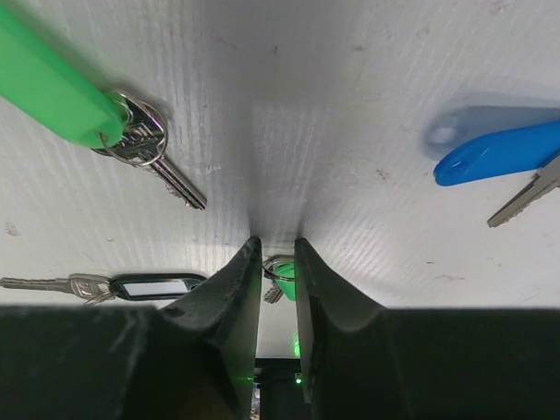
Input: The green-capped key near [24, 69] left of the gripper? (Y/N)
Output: Y
